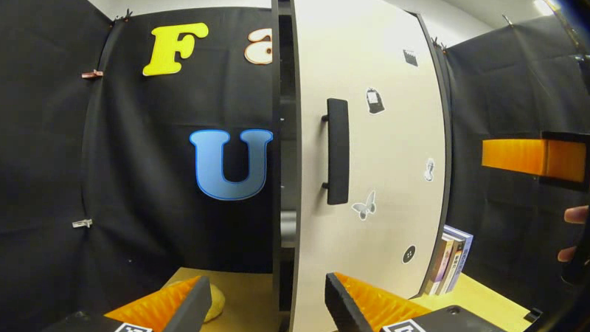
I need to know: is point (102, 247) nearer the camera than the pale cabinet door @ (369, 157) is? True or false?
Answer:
false
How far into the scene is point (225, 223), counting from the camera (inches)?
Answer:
Looks like 32.8 in.
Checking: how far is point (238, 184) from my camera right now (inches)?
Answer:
It's 33.2 in away.
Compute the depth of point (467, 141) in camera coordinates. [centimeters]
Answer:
Maybe 103.1 cm.
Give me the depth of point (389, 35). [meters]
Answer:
I'd estimate 0.357 m.
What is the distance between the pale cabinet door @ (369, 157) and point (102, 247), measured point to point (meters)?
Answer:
Roughly 1.052 m.
